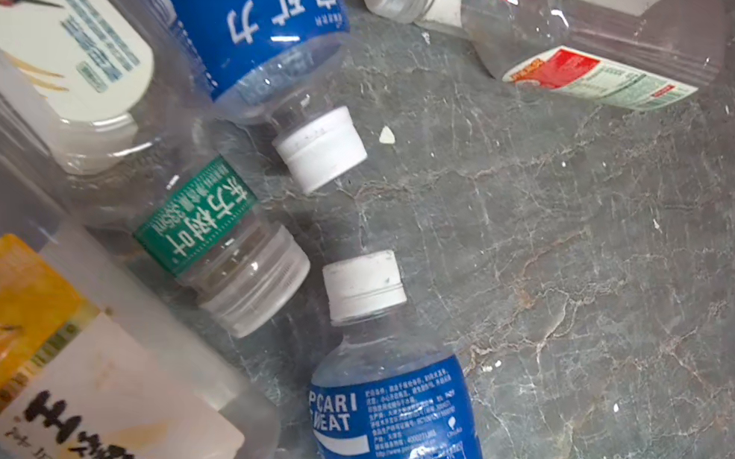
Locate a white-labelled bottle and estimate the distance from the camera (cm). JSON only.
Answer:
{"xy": [15, 1], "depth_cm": 13.9}

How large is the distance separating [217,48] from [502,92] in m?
0.181

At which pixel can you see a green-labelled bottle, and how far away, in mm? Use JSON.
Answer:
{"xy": [200, 225], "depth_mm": 163}

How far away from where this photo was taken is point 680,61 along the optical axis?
27.9 centimetres

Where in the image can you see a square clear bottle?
(558, 9)

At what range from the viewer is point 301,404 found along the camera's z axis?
0.217 m

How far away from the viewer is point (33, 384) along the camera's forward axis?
5.03 inches

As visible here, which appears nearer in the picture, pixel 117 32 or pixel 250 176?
pixel 117 32

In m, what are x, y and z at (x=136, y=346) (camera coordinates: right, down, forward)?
(-0.066, 0.032, 0.141)

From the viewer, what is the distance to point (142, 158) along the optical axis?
6.04 inches

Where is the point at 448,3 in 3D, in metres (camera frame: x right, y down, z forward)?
(0.036, -0.093, 0.238)

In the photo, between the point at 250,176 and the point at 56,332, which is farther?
the point at 250,176

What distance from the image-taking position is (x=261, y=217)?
180 mm

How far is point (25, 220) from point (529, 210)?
24.5cm

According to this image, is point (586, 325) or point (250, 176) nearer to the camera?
point (250, 176)

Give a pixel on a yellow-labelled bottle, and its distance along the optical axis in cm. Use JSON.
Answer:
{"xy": [54, 372], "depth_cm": 12.9}

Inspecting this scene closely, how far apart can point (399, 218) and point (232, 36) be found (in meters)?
0.116

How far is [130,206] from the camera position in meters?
0.159

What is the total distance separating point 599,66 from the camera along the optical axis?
0.268m

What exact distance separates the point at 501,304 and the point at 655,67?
142mm

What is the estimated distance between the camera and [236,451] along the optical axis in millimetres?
147
